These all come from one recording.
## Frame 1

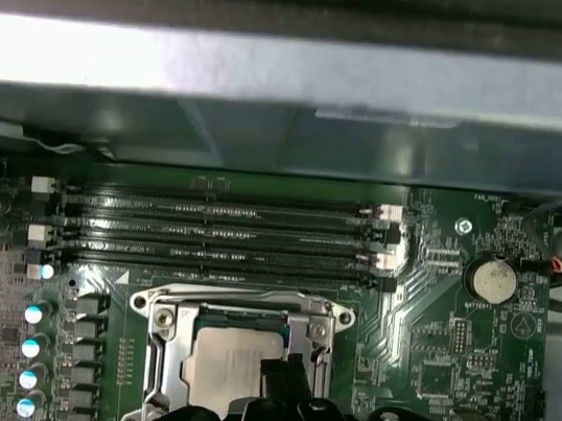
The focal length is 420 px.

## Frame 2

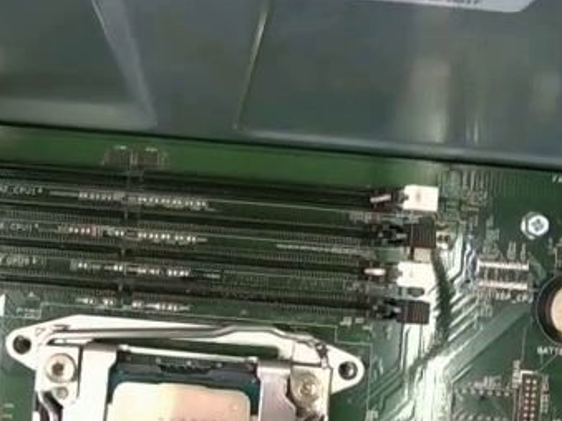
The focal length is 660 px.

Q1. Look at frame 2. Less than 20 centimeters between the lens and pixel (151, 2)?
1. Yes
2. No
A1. 1.

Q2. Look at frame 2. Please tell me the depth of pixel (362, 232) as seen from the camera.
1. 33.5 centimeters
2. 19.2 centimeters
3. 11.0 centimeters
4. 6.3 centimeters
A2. 2.

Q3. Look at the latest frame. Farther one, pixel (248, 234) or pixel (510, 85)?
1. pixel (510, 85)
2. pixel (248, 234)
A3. 2.

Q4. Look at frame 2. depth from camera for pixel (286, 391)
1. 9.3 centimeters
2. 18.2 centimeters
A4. 2.

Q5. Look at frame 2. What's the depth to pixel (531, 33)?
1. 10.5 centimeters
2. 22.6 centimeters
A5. 1.

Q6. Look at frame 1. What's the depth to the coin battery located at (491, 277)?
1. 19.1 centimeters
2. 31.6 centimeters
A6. 1.

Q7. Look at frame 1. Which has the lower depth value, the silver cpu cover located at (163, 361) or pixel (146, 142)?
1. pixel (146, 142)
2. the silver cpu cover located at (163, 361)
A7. 1.

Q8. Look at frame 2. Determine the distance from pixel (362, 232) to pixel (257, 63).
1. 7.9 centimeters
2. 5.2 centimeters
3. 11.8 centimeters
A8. 1.

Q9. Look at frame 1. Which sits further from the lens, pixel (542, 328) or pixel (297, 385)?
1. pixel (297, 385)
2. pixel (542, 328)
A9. 2.

